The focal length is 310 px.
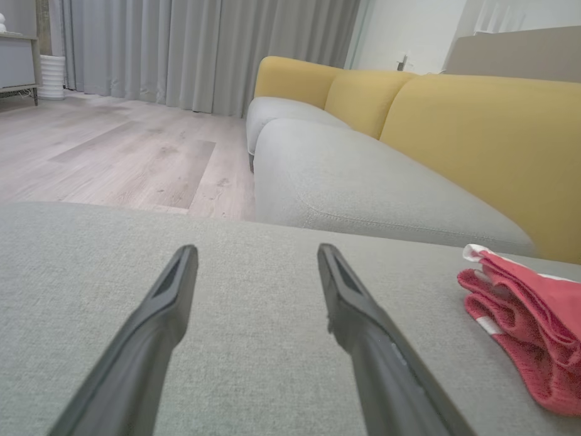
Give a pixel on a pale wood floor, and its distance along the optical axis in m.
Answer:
[42, 153], 1.368 m

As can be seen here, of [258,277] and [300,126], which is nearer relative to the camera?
[258,277]

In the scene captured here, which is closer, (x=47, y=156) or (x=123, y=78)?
(x=47, y=156)

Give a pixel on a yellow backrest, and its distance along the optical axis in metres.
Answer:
(512,146), 0.873 metres

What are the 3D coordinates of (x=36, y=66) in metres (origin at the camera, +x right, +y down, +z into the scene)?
(-1.920, -1.162, 2.113)

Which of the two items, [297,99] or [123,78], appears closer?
[297,99]

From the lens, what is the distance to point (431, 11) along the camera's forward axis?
6.414 ft

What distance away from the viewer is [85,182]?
1.196m

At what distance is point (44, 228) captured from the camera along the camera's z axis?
0.927ft

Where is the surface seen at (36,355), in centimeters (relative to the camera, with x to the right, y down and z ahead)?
(-14.9, 8.2, 15.9)

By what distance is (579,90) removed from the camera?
2.569ft

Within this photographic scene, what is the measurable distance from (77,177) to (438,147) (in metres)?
1.442

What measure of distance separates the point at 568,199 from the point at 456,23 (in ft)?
4.617

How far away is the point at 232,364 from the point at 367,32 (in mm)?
3379

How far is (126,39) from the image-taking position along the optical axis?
3007 mm

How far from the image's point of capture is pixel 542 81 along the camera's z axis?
0.909 metres

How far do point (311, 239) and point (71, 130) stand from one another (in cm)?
207.9

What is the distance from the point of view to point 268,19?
317.8cm

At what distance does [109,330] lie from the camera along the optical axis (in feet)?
0.614
